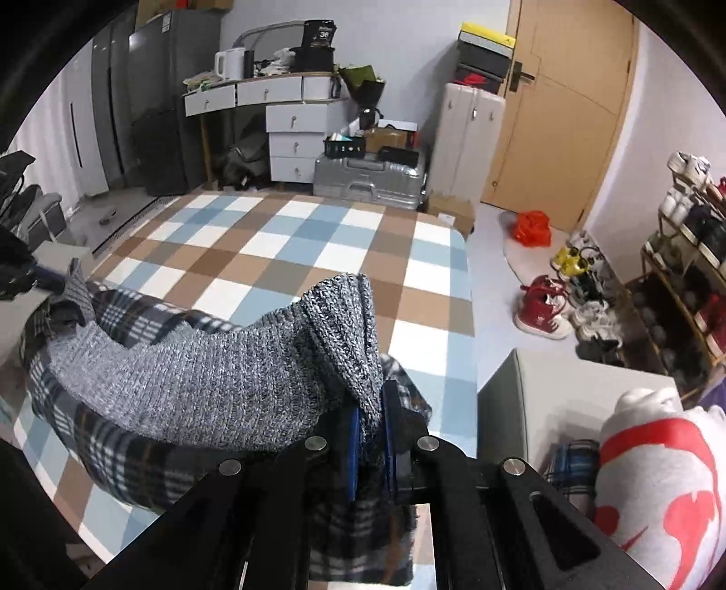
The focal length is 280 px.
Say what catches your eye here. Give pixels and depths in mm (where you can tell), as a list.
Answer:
- silver suitcase (368,177): 1126 mm
- door (567,114): 1086 mm
- checked table (318,245): 440 mm
- shoe rack (690,272)

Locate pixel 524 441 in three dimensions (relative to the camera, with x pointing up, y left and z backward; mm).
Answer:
(-111, -135, -198)

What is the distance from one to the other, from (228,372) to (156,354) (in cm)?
6.8

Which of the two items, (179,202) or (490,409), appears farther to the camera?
(179,202)

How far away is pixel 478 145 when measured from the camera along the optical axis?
1086 mm

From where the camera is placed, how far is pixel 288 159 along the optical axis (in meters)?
1.354

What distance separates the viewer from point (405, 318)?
0.352 meters

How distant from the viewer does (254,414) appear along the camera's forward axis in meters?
0.153

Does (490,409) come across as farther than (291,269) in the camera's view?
No

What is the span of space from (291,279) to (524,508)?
37.5 cm

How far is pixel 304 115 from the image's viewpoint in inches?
45.02

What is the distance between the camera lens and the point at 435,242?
477 mm

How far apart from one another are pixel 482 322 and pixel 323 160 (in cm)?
96.1

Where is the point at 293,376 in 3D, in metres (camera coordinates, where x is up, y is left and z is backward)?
(-0.038, 0.046, -0.166)

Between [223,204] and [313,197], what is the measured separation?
0.206 meters

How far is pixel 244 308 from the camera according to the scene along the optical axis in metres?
0.333

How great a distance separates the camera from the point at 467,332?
0.341 m

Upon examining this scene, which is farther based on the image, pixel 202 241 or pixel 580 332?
pixel 580 332
